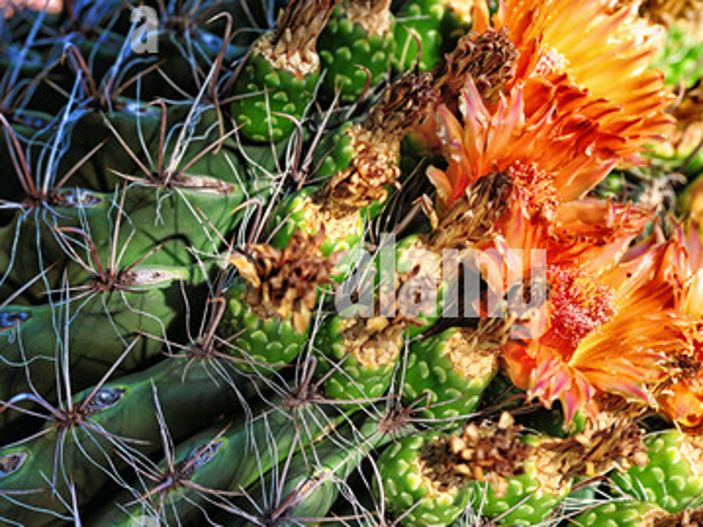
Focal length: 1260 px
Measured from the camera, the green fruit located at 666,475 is 36.1 cm away.
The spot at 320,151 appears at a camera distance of 33.5 cm.
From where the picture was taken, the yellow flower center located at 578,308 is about 34.0 cm away.
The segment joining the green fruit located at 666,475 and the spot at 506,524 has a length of 5.2 cm.
